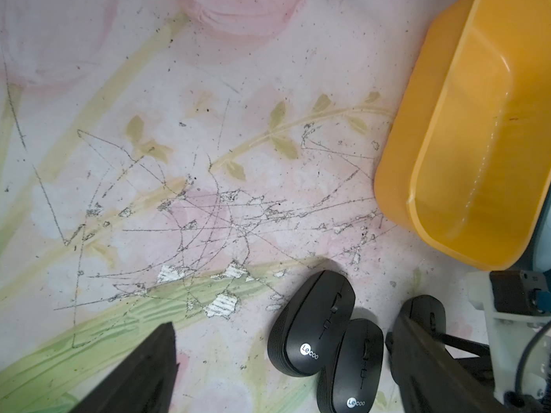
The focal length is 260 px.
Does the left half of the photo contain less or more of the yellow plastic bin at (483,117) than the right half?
less
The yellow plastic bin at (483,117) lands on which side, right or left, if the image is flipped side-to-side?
left
